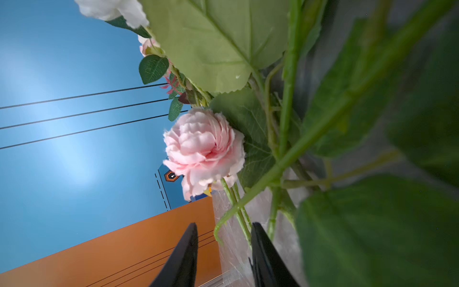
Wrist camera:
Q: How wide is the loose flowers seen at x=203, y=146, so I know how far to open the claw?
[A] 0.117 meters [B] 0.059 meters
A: B
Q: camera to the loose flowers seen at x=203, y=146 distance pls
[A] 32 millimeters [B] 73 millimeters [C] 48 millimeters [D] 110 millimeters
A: D
